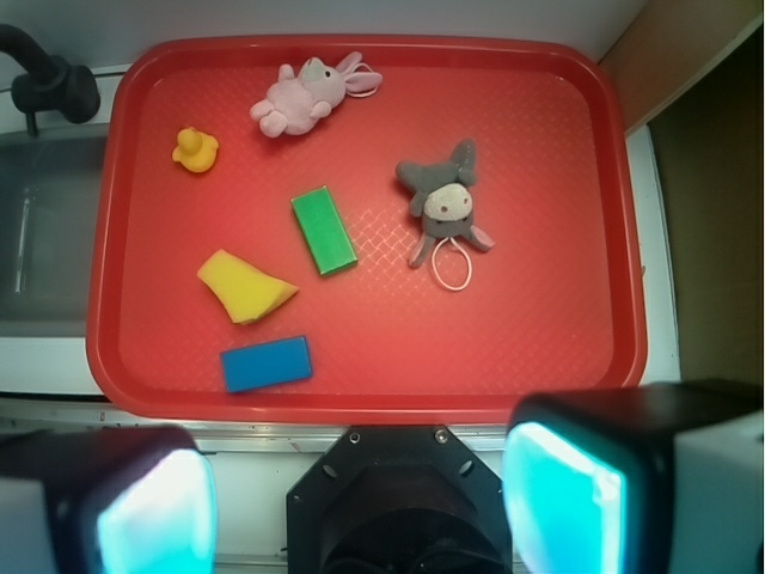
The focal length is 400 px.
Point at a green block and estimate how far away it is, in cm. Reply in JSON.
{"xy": [324, 230], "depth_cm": 28.1}
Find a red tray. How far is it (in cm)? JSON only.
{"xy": [502, 370], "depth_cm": 28.4}
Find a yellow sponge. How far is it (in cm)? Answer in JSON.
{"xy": [244, 288], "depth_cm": 26.3}
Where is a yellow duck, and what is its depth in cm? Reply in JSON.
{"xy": [194, 151], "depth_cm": 28.8}
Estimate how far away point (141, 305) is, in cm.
29.0
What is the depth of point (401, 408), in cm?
26.8
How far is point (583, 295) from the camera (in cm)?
29.1
